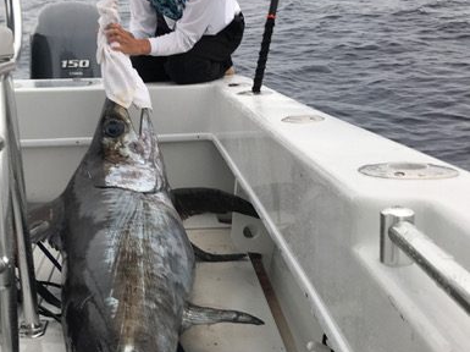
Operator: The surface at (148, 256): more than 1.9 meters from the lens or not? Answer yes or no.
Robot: Yes
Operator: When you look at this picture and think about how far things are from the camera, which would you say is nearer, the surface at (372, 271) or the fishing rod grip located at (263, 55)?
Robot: The surface at (372, 271) is closer to the camera.
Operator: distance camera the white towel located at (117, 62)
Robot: The camera is 3.81 meters from the white towel located at (117, 62).
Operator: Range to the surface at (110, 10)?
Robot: Roughly 3.72 meters.
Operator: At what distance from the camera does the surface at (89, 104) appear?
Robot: Its depth is about 4.17 meters.
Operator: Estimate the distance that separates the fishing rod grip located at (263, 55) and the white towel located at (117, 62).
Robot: It's about 0.58 meters.
